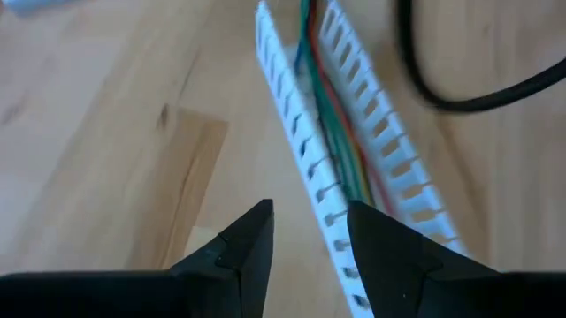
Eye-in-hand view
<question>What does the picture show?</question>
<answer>Black gripper fingers are positioned over a white slotted channel holding colored wires on a wooden surface, with a black cable at the upper right.</answer>
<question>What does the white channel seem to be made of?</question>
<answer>Plastic</answer>
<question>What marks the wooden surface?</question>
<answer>It has visible wood grain with a dark knot on the left side.</answer>
<question>Can you tell if the surface at (186, 209) is closer to the camera than the surface at (454, 114)? True or false?</question>
<answer>True</answer>
<question>Which sits closer to the camera, the white slotted channel at (354, 159) or the surface at (500, 80), in this frame?</question>
<answer>white slotted channel at (354, 159)</answer>
